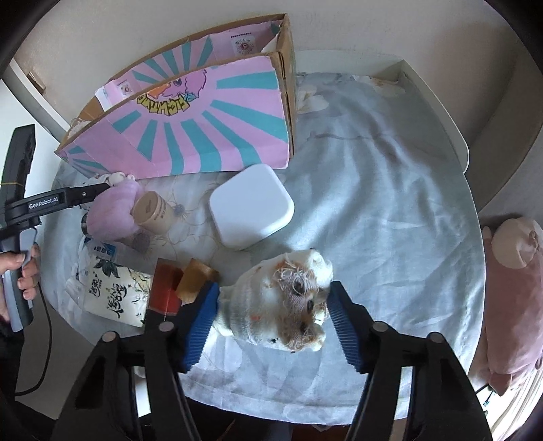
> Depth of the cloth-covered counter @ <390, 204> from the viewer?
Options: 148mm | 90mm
148mm
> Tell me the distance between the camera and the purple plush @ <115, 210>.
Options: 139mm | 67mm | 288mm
139mm
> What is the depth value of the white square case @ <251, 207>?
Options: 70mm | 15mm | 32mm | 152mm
152mm
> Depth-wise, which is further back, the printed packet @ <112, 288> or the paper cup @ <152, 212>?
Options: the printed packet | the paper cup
the paper cup
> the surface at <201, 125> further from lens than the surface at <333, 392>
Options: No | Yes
Yes
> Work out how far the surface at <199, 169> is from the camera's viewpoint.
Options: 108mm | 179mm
179mm
